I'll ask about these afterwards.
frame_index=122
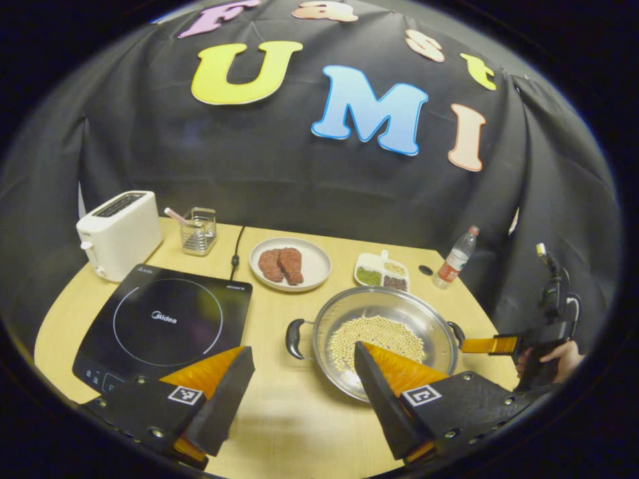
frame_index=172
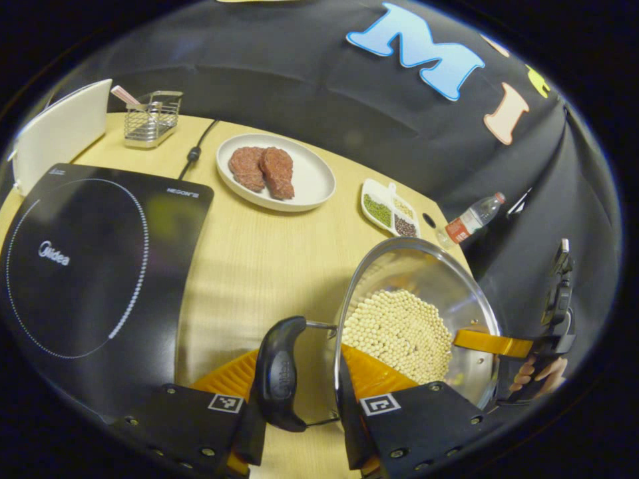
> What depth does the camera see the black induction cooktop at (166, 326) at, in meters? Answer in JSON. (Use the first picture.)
{"answer_m": 0.253}
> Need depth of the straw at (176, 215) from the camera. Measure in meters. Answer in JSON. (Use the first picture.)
{"answer_m": 0.429}
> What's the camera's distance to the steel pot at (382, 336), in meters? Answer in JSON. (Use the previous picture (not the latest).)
{"answer_m": 0.378}
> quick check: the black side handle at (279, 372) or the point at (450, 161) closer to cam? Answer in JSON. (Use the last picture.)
{"answer": "black side handle at (279, 372)"}
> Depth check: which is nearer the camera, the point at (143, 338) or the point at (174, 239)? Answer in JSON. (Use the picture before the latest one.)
{"answer": "point at (143, 338)"}
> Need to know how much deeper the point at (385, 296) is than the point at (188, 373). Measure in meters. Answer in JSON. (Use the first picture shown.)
{"answer_m": 0.348}
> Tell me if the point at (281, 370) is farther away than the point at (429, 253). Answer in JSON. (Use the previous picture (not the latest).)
{"answer": false}
